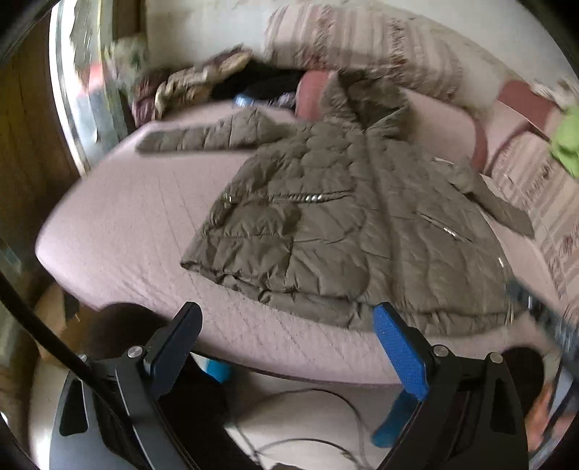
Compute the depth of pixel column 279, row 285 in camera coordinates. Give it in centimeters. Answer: approx. 24.5 centimeters
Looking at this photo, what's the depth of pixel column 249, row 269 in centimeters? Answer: approx. 25.1 centimeters
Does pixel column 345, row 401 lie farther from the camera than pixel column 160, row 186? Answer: yes
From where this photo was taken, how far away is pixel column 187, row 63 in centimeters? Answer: approx. 77.4 centimeters
